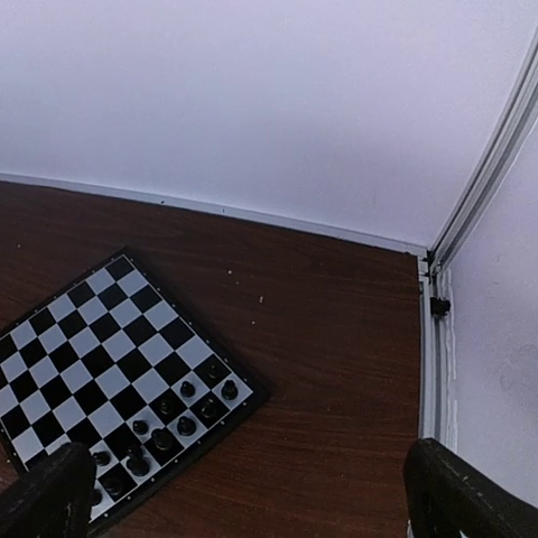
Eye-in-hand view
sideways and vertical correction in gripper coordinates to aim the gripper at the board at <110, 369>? It's 155 millimetres to the left and 182 millimetres down in the gripper's frame.
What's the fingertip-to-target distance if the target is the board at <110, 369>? Around 353 millimetres, I'd say.
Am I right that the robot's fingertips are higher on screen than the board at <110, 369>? No.
